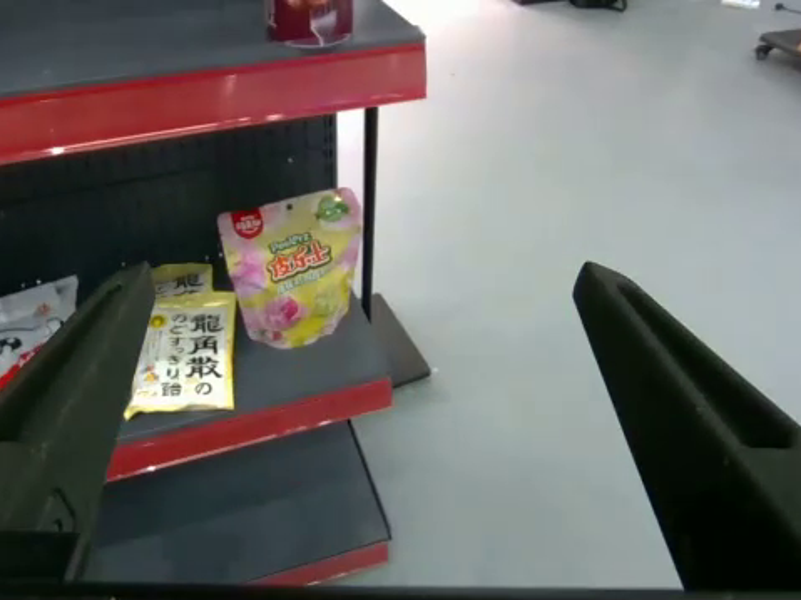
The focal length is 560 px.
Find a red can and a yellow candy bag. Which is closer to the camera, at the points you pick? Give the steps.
Red can: pixel (311, 24), depth ≈ 38.8 cm
Yellow candy bag: pixel (293, 239), depth ≈ 66.1 cm
Depths: 38.8 < 66.1
Closer: red can
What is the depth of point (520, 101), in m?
2.459
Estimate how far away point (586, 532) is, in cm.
115.5
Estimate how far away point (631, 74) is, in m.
2.660
